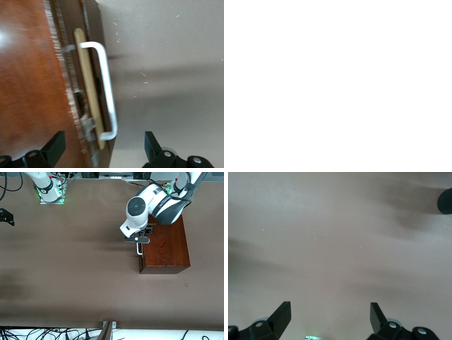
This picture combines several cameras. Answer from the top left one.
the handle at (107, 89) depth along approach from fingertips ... 1.8 in
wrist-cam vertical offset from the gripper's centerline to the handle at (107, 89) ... up: 2.0 in
